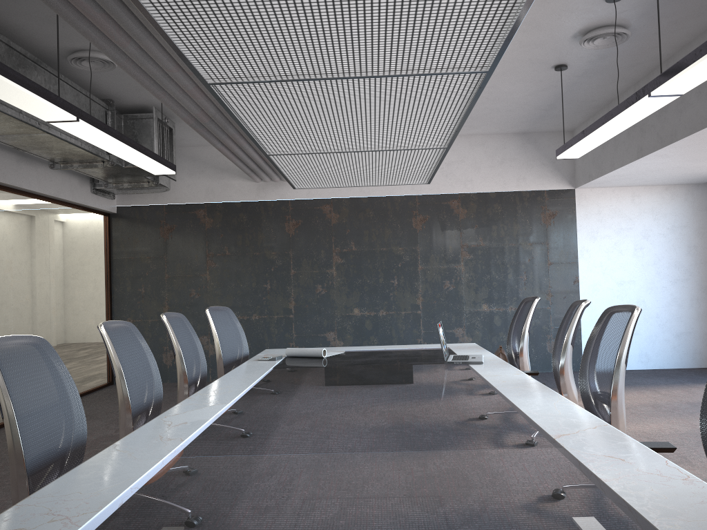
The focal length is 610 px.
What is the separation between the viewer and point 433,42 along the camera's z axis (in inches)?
99.9

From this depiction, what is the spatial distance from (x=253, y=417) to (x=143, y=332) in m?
6.51

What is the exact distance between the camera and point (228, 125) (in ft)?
18.5

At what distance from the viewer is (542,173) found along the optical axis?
8580 mm

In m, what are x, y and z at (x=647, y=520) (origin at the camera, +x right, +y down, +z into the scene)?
(0.69, 0.60, 1.43)

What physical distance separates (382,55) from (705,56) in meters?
1.84

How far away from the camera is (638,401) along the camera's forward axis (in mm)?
6332

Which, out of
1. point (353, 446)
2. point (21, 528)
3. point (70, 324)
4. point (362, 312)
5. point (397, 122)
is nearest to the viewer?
point (21, 528)

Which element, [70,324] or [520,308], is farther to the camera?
[70,324]

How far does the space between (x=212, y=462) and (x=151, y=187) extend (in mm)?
6645

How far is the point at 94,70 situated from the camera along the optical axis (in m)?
5.41

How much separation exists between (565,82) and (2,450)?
638 centimetres

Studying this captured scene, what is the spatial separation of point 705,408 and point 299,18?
2148mm

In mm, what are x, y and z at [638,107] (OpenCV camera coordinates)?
(1924, -1066, 4136)

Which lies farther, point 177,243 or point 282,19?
point 177,243

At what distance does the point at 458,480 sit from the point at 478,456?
258mm

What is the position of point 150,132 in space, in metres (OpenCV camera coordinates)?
(-2.22, -1.46, 6.72)

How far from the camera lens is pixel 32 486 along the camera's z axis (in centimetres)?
223

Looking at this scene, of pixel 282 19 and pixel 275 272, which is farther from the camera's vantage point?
pixel 275 272

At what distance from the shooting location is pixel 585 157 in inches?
319

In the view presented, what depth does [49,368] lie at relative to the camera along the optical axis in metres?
2.51

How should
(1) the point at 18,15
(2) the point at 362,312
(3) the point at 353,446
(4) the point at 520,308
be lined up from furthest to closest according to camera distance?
1. (2) the point at 362,312
2. (4) the point at 520,308
3. (1) the point at 18,15
4. (3) the point at 353,446

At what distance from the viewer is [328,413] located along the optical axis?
2.76 metres
